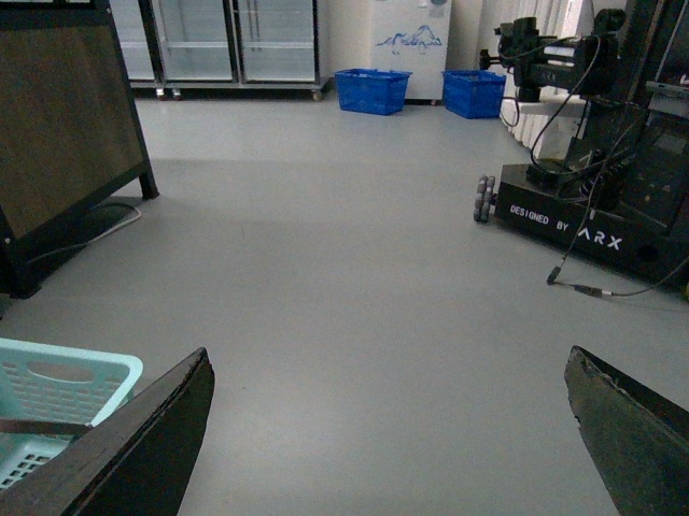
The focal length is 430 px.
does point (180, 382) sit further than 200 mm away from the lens No.
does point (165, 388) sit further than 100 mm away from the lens No.
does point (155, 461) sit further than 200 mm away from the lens No.
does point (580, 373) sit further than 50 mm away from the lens Yes.
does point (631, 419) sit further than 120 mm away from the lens No.
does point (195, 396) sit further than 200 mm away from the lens No.
